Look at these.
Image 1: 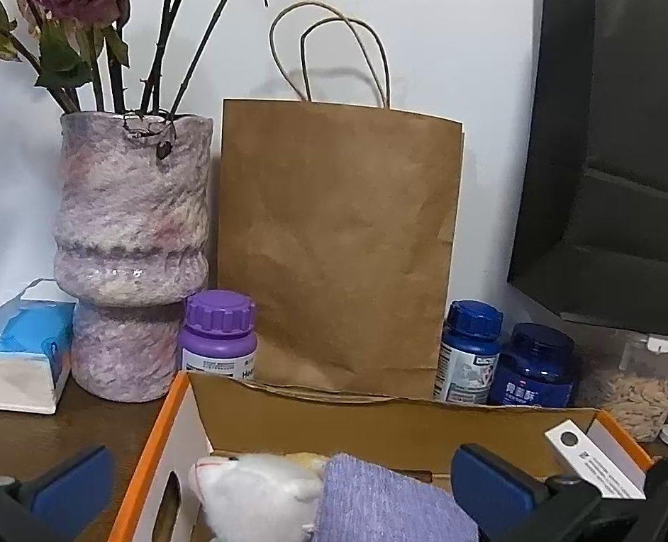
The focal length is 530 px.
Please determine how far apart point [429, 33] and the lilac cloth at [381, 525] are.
About 41.4 cm.
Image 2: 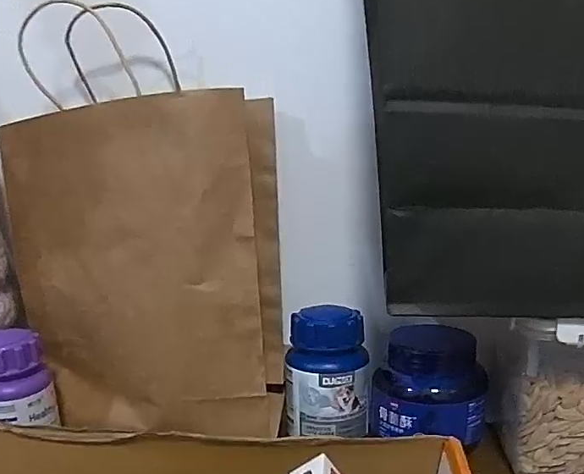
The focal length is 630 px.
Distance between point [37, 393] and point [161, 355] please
About 9.5 cm.
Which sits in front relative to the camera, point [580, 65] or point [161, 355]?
Point [580, 65].
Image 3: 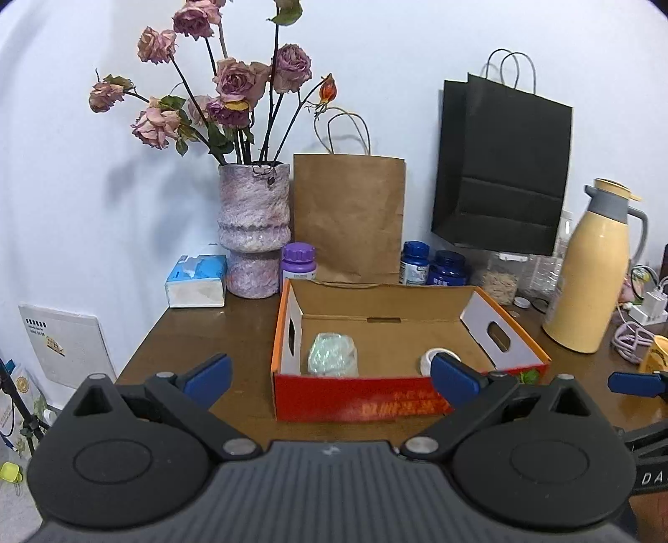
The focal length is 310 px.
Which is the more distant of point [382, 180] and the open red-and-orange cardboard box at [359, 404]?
Point [382, 180].
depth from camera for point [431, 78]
About 50.5 cm.
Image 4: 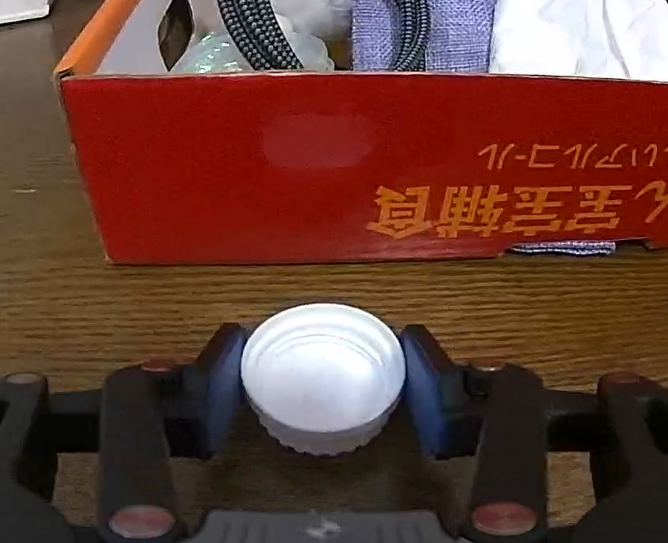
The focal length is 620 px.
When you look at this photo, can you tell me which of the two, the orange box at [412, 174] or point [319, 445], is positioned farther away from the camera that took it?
The orange box at [412, 174].
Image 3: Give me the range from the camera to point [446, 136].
About 52.5 cm.
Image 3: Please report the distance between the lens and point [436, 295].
About 49.7 cm.
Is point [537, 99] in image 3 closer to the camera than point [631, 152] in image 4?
Nope.
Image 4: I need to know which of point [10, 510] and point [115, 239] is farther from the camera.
Point [115, 239].
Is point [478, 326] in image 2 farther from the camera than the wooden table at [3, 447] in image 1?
Yep.
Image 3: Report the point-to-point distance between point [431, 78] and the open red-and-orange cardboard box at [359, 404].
About 58.9 cm.
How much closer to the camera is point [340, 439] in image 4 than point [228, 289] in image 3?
43.2 cm.
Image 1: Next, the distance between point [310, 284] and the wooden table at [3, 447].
About 27.6 cm.
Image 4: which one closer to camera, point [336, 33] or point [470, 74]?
Point [470, 74].
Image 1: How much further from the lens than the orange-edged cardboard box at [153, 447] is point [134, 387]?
About 15.8 cm.
